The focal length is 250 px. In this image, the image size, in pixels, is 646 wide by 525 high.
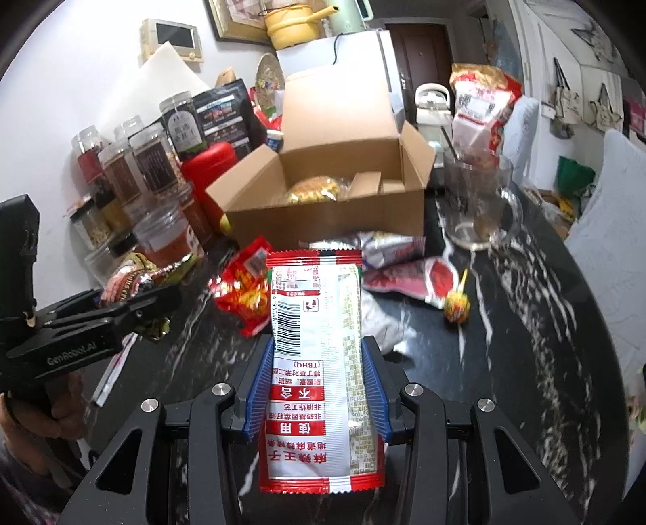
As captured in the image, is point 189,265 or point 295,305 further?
point 189,265

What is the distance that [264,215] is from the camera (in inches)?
10.71

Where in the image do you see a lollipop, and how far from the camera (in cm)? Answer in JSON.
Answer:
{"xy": [456, 303], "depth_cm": 19.3}

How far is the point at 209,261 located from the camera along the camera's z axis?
37.3 cm

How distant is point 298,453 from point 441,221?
13.21 inches

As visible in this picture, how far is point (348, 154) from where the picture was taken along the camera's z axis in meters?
0.43

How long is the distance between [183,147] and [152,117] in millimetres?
230

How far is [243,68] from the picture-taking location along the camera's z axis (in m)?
0.70

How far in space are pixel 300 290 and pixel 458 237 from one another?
23.7cm

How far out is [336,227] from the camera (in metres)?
0.27

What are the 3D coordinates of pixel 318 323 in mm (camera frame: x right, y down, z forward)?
(0, 24, 125)

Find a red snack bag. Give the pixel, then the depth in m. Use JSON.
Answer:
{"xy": [242, 291], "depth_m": 0.252}

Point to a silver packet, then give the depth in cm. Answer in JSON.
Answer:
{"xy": [387, 246], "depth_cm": 23.6}

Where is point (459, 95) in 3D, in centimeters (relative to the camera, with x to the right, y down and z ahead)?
(24.9, -31.7, 29.7)

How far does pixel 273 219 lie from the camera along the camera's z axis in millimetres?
275

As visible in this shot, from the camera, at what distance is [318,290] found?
0.13 metres

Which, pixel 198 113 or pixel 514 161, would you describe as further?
pixel 514 161

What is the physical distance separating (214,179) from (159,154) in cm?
10.8

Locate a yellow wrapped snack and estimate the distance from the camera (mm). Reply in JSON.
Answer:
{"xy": [313, 190], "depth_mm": 408}

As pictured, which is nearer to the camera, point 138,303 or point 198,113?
point 138,303

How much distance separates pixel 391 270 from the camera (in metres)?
0.26

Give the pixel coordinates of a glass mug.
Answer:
(478, 202)
